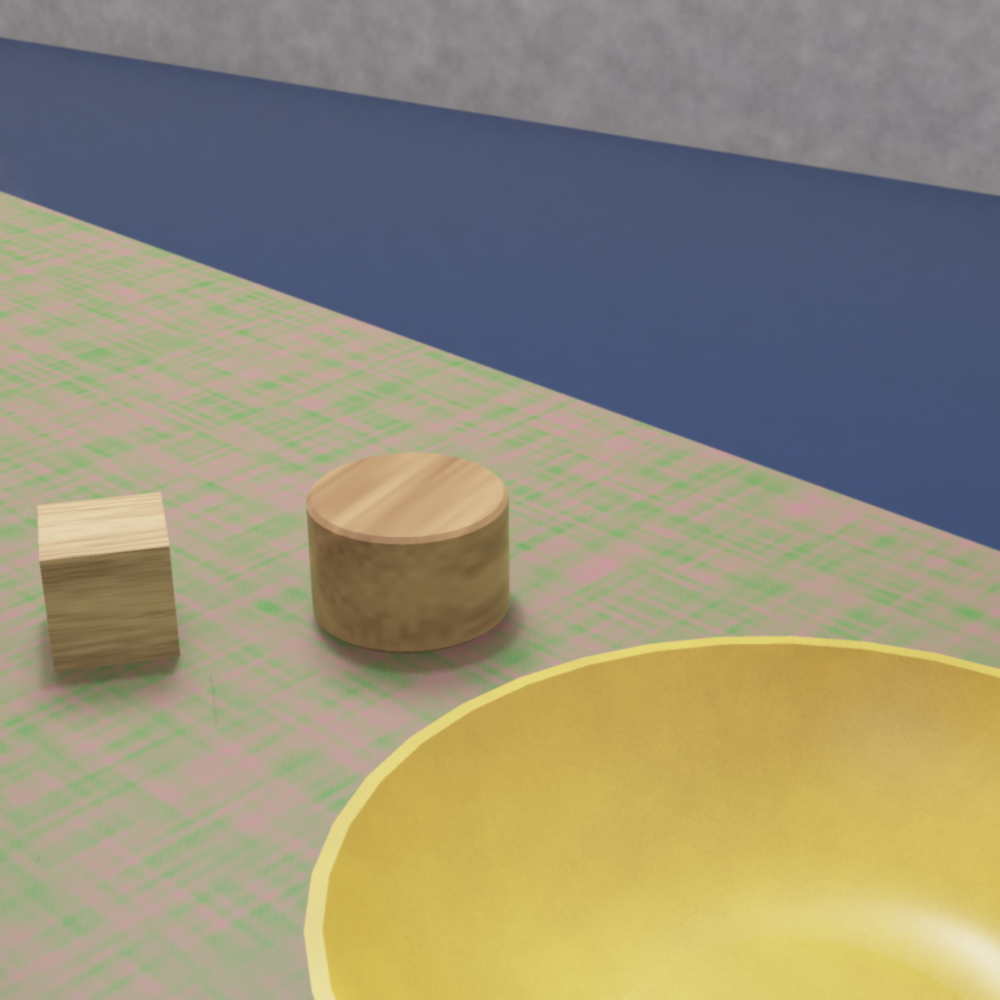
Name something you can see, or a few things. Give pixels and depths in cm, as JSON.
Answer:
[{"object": "cube", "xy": [107, 581], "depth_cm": 45.9}]

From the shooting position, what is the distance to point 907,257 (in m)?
3.347

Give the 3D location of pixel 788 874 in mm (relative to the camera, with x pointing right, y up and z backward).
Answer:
(58, -75, -378)

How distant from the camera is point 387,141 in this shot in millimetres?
4071

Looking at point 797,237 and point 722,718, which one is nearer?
point 722,718

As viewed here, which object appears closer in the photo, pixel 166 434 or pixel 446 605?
pixel 446 605

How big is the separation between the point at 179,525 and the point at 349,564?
0.302ft

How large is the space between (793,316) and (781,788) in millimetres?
2758

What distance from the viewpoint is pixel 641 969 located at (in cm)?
35.8

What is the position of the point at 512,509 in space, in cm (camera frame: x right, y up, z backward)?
(0.4, -0.3, -54.5)

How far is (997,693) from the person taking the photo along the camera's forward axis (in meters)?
0.378

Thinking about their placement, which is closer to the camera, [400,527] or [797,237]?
[400,527]

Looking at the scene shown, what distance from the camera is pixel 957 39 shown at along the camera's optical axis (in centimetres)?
359.9

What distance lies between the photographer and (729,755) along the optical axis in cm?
38.8

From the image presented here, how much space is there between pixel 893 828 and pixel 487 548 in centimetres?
13.3

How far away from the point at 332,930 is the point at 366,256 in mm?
3119

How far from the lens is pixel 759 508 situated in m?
0.543

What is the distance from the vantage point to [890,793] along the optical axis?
38.2 cm
